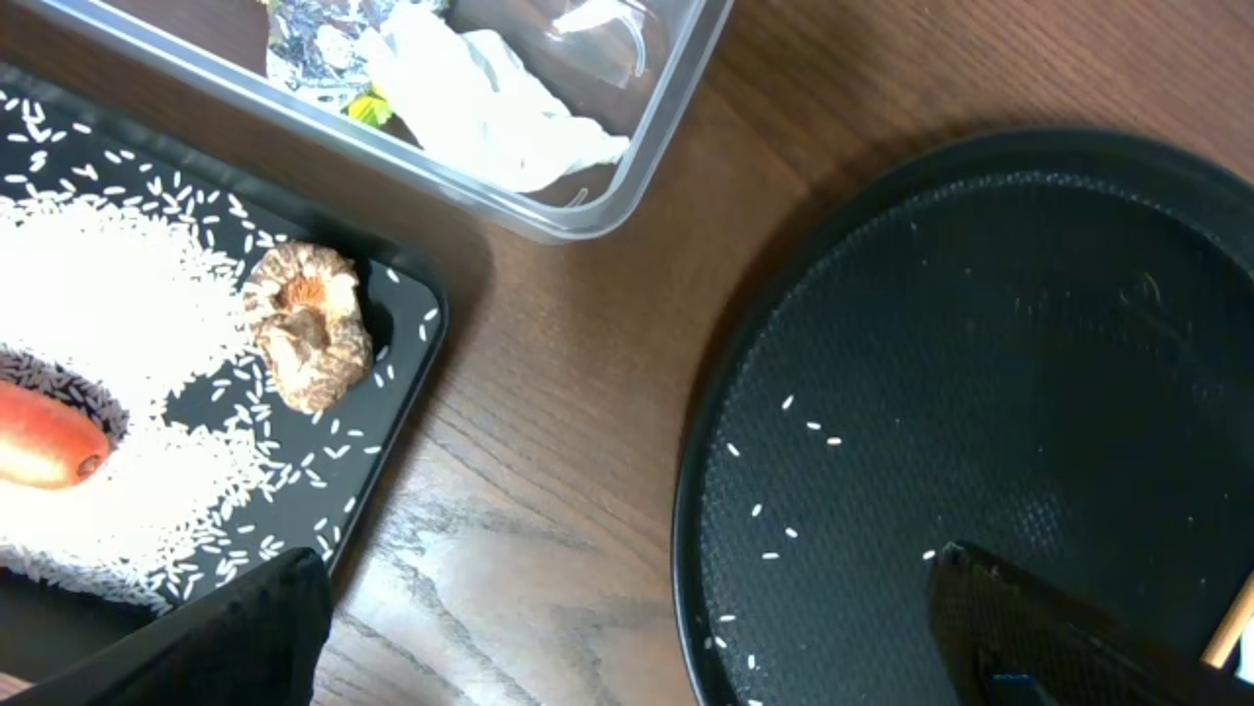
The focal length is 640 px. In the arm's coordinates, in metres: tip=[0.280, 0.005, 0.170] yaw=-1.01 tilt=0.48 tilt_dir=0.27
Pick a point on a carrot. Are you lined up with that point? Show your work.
Carrot: pixel (53, 448)
Where the gripper would land: (568, 432)
Error right in the image: about -0.188 m
Error up in the image: about -0.002 m
Image right, in the arm's axes = (cos(yaw), sin(yaw)) = (cos(-1.01), sin(-1.01)) = (0.532, -0.847)
Image up, in the arm's axes = (-sin(yaw), cos(yaw)) = (0.847, 0.532)
Move = error right * image right + error up * image up = -0.188 * (0.532, -0.847) + (-0.002) * (0.847, 0.532) = (-0.102, 0.158) m
Goal = tip + move = (0.280, 0.005) + (-0.102, 0.158) = (0.178, 0.163) m
Distance to move = sqrt((-0.102)^2 + 0.158^2) = 0.188 m
Lined up (within 0.02 m)? 0.188 >= 0.02, so no
